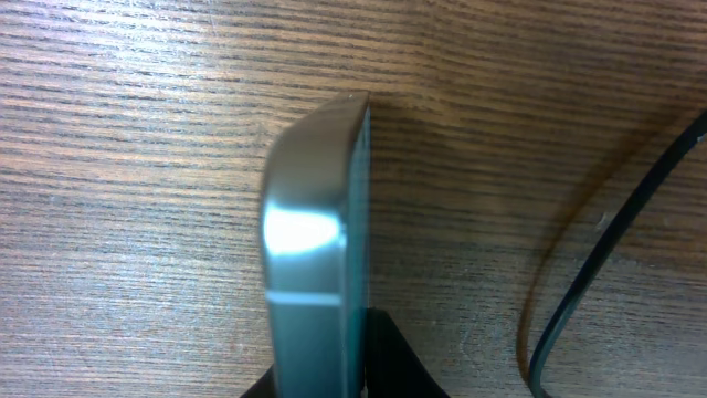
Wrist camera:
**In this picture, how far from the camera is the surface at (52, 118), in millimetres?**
96 mm from the camera.

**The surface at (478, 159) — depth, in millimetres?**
That's 103 mm.

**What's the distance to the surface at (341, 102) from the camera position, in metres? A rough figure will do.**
Somewhere near 0.09 m.

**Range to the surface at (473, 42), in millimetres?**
Its depth is about 93 mm.

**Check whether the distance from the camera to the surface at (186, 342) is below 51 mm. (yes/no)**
no

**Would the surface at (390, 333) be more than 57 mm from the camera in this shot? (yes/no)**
yes

